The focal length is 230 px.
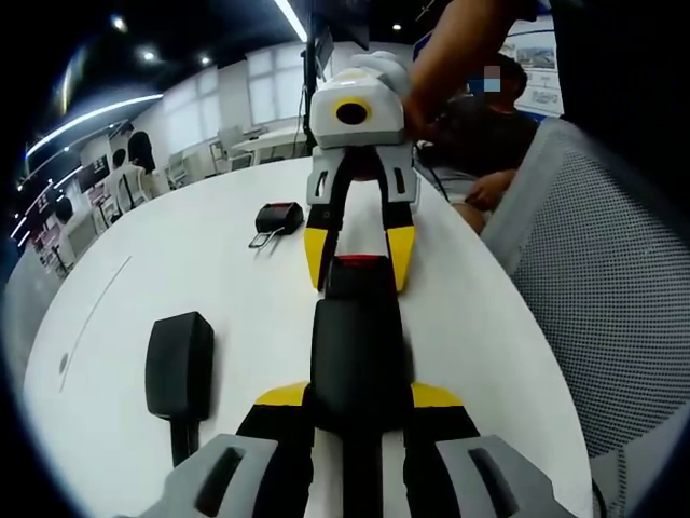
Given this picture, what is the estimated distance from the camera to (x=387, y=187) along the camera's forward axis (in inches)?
7.08

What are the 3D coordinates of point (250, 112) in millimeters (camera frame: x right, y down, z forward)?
(-1911, -2969, 3048)

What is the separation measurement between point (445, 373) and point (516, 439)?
6.6 centimetres

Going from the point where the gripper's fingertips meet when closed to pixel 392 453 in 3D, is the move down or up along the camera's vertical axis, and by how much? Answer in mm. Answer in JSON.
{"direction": "down", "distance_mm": 32}

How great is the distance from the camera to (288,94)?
2971mm

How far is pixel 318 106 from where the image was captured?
0.139 metres

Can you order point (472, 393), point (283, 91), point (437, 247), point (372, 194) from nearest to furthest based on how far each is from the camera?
point (472, 393) → point (437, 247) → point (372, 194) → point (283, 91)

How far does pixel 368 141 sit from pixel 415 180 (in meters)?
0.055

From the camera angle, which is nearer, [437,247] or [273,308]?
[273,308]

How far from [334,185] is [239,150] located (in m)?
2.146

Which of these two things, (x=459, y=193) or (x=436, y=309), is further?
(x=459, y=193)

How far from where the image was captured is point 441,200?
312 millimetres

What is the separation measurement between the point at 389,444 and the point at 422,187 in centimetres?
36.5

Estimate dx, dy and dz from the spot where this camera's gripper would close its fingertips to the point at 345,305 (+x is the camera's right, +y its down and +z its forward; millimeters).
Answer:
(-9, -42, 8)

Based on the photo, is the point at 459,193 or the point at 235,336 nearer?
the point at 235,336

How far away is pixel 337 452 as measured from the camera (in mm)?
91

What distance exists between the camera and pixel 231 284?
0.624ft

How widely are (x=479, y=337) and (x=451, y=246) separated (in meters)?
0.110

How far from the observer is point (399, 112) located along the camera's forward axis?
146 mm

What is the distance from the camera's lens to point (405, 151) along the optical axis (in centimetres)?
17.8

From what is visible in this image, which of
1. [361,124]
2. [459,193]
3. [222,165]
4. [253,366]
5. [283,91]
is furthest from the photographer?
[222,165]

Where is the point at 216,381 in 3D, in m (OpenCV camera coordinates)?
(-0.093, 0.070, 0.120)

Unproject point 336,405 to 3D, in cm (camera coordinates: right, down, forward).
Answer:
(-0.9, 5.9, 9.2)

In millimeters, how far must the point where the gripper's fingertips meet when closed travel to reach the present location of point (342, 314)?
40

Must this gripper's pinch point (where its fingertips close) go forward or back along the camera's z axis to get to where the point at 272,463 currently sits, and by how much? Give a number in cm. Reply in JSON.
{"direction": "back", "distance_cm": 7.0}

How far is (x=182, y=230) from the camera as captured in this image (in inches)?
11.61

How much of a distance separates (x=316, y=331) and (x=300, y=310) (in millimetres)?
51
